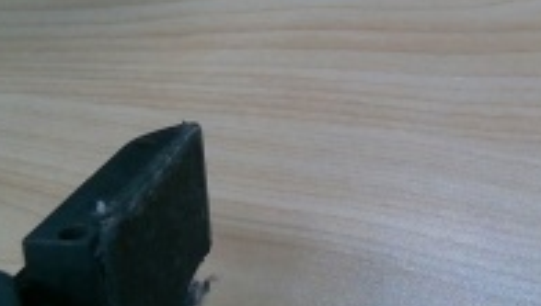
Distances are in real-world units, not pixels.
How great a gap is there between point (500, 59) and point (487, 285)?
0.247ft

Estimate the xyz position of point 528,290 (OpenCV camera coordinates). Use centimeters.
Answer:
(5.8, 3.1, 12.8)

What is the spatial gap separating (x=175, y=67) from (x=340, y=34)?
0.177ft

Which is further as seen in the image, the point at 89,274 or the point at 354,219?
the point at 354,219

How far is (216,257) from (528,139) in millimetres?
87

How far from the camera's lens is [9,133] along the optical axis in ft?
0.63

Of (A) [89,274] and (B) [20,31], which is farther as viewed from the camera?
(B) [20,31]

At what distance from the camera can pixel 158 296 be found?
0.08 meters

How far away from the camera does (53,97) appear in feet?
0.66

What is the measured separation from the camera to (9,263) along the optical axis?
16.1 cm

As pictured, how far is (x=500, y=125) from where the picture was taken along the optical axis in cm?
15.8

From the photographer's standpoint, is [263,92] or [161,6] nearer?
[263,92]

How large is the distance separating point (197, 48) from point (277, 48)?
0.03m

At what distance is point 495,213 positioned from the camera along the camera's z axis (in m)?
0.14

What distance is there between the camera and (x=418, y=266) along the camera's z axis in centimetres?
13.8

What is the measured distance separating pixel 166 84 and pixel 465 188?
98 mm

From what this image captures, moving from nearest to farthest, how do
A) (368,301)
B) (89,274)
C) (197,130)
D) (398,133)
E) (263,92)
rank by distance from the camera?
1. (89,274)
2. (197,130)
3. (368,301)
4. (398,133)
5. (263,92)

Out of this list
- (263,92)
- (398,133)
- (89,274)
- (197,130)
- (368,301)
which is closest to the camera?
(89,274)

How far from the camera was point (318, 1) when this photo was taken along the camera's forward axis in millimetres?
207

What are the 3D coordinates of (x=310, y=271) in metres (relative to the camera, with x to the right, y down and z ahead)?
(0.010, 0.028, 0.143)

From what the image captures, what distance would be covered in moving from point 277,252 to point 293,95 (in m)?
0.05

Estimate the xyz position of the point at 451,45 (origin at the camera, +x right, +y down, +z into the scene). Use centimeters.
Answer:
(5.6, -3.4, 18.1)

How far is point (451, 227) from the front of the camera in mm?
142
